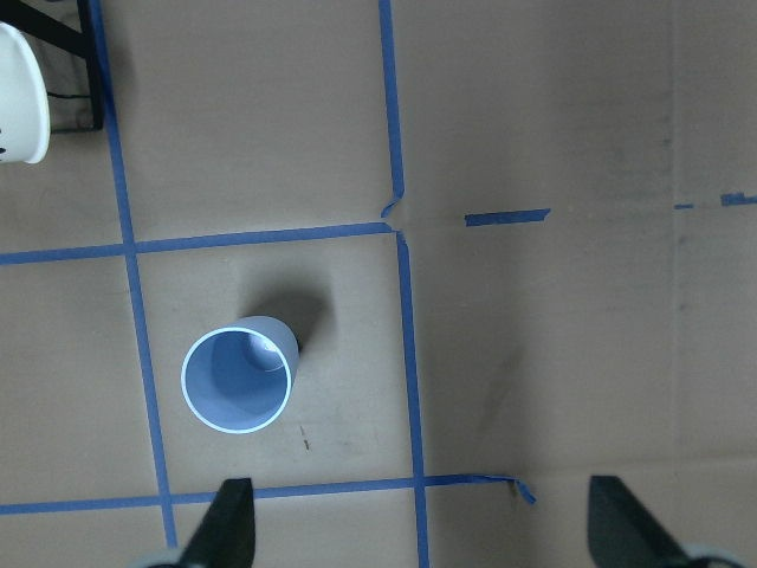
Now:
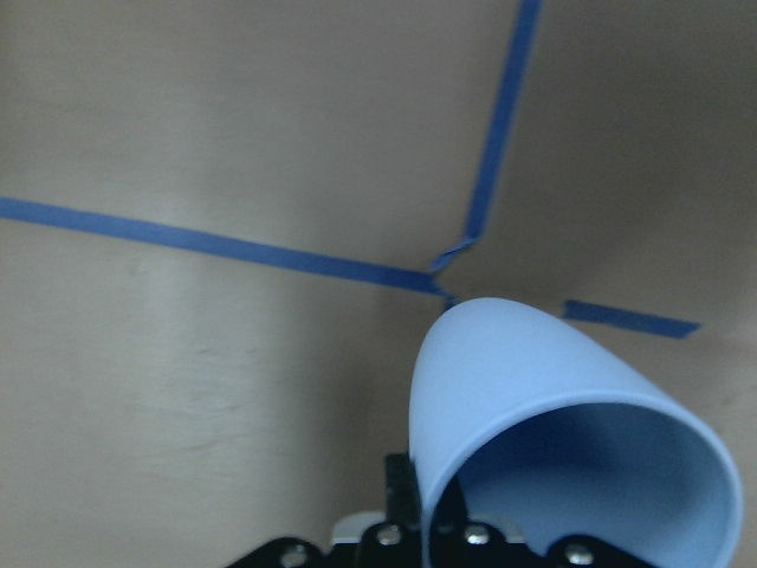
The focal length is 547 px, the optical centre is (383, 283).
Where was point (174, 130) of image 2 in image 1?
[226, 181]
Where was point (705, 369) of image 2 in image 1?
[563, 235]
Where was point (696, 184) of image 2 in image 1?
[516, 129]
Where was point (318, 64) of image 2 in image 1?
[291, 126]
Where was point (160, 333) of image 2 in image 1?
[244, 294]
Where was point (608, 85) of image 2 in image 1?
[447, 91]
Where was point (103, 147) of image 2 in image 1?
[192, 200]
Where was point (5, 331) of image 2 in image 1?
[162, 315]
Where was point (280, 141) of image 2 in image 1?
[282, 171]
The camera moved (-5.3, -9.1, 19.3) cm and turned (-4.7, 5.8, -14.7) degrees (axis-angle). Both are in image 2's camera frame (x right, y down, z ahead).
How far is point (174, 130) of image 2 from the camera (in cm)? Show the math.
In image 1: (226, 181)
Lens distortion: small
Without the rotation = (226, 181) rotated by (4.7, -5.8, 14.7) degrees = (200, 84)
Disparity in y = 84 - 130 = -46 px
Pixels from centre = 84 - 283 = -199 px
Depth = (focal length * move down - pixels from centre * move ahead) / disparity = (547 * (-9.1) - (-199) * 19.3) / (-46) = (-4977.7 - (-3840.7)) / (-46) = -1137 / (-46) = 24.7 cm
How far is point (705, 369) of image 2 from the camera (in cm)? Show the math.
In image 1: (563, 235)
Lens distortion: small
Without the rotation = (563, 235) rotated by (4.7, -5.8, 14.7) degrees = (517, 231)
Disparity in x = 517 - 705 = -188 px
Pixels from centre = 517 - 383 = 134 px
Depth = (focal length * move right - pixels from centre * move ahead) / disparity = (547 * (-5.3) - 134 * 19.3) / (-188) = (-2899.1 - 2586.2) / (-188) = -5485.3 / (-188) = 29.2 cm
